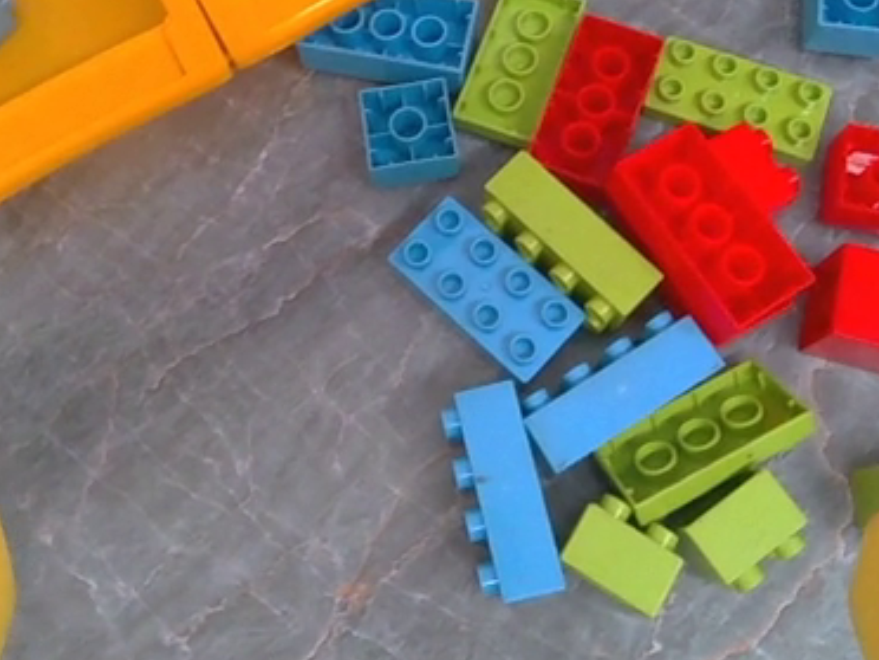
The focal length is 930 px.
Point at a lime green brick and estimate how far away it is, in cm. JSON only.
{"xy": [714, 88], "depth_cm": 34.6}
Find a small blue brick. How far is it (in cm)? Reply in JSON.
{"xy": [608, 396], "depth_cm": 28.9}
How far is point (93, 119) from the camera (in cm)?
32.8
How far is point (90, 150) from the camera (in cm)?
36.2
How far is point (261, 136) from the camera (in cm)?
36.0
